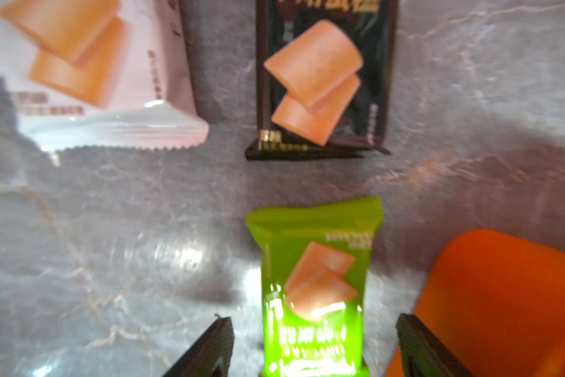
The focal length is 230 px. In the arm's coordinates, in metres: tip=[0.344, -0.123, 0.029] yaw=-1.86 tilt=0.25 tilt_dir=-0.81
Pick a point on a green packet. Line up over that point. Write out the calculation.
Green packet: pixel (313, 277)
Spot straight below the gripper: (315, 321)
Gap right in the picture ≈ -0.001 m
Gap up in the picture ≈ 0.020 m
Picture right, in the arm's axes = (cos(yaw), sin(yaw)) = (cos(-1.86), sin(-1.86)) = (-0.285, -0.958)
Picture up, in the arm's axes = (-sin(yaw), cos(yaw)) = (0.958, -0.285)
Move = gap right × picture right + gap up × picture up = -0.001 × (-0.285, -0.958) + 0.020 × (0.958, -0.285) = (0.019, -0.005) m
New position = tip + move = (0.344, -0.123) + (0.019, -0.005) = (0.363, -0.128) m
Distance to move = √(0.019² + (-0.005)²) = 0.01965 m
Lined up already (within 0.02 m)? 0.01965 < 0.02, so yes
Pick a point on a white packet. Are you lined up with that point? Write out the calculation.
White packet: pixel (95, 69)
Spot straight below the gripper: (315, 321)
Gap right in the picture ≈ -0.063 m
Gap up in the picture ≈ 0.089 m
Picture right, in the arm's axes = (cos(yaw), sin(yaw)) = (cos(-1.86), sin(-1.86)) = (-0.285, -0.958)
Picture up, in the arm's axes = (-sin(yaw), cos(yaw)) = (0.958, -0.285)
Move = gap right × picture right + gap up × picture up = -0.063 × (-0.285, -0.958) + 0.089 × (0.958, -0.285) = (0.103, 0.035) m
New position = tip + move = (0.344, -0.123) + (0.103, 0.035) = (0.447, -0.088) m
Distance to move = √(0.103² + 0.035²) = 0.109 m
Lined up (within 0.02 m)? 0.109 ≥ 0.02, so no
